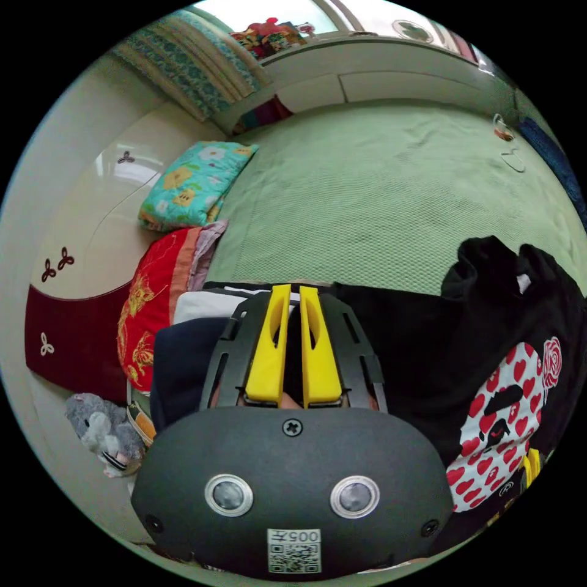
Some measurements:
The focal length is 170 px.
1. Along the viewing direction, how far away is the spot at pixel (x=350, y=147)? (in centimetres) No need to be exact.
38
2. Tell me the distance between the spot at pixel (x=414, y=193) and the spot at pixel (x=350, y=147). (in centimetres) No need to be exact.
28
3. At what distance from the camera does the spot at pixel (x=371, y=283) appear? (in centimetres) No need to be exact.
25
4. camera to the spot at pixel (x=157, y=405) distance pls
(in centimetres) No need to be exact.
16
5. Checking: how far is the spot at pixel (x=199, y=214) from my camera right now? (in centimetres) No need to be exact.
44
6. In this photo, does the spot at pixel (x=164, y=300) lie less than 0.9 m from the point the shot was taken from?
Yep.
